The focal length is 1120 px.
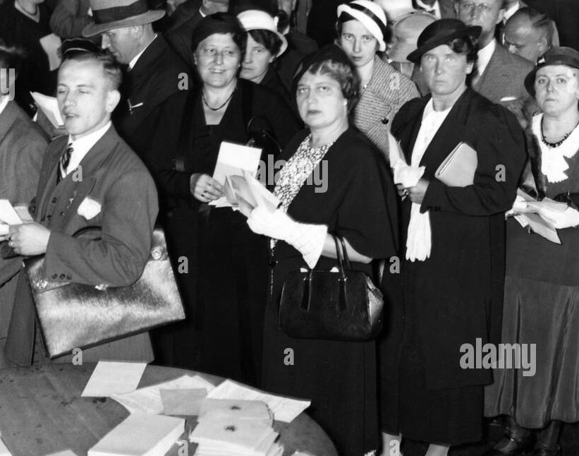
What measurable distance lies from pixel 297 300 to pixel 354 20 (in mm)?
1651

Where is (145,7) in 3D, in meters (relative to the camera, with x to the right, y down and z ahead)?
(-0.63, -0.96, 4.89)

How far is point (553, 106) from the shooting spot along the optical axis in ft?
14.0

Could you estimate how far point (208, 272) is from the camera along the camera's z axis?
4.48m

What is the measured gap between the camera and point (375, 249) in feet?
12.0

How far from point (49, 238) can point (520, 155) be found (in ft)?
5.74

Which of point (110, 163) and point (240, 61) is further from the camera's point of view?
point (240, 61)

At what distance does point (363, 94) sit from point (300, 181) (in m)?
1.08

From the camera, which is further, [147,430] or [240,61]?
[240,61]

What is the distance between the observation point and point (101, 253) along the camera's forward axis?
11.1ft

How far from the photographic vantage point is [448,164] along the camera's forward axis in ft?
13.3

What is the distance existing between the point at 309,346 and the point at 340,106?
822 mm

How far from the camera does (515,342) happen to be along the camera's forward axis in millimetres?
4494

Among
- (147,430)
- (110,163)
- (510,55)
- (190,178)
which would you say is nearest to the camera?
(147,430)

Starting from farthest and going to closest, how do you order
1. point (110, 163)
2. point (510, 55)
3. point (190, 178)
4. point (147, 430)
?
1. point (510, 55)
2. point (190, 178)
3. point (110, 163)
4. point (147, 430)

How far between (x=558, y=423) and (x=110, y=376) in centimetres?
208

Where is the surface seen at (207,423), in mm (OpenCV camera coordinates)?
(-206, 491, 2842)

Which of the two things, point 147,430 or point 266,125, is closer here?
point 147,430

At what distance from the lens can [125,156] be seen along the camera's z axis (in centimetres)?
358

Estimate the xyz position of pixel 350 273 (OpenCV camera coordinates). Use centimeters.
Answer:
(20, 14, 358)

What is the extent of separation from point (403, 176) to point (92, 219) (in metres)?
1.15

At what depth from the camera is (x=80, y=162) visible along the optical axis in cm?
359

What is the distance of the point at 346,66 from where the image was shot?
3.81 meters
